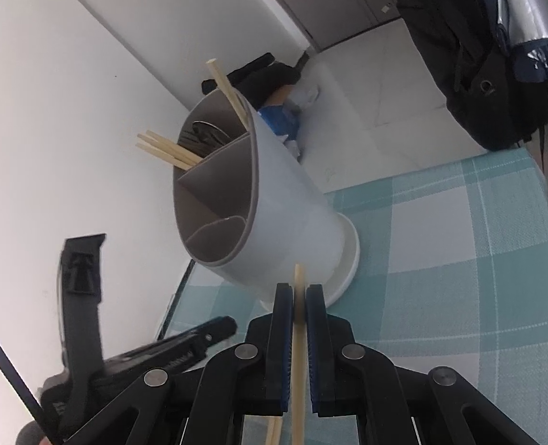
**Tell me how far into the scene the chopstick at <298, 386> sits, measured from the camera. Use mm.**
around 112 mm

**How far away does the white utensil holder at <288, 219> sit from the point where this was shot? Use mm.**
around 196 mm

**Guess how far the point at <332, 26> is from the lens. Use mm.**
around 2016 mm

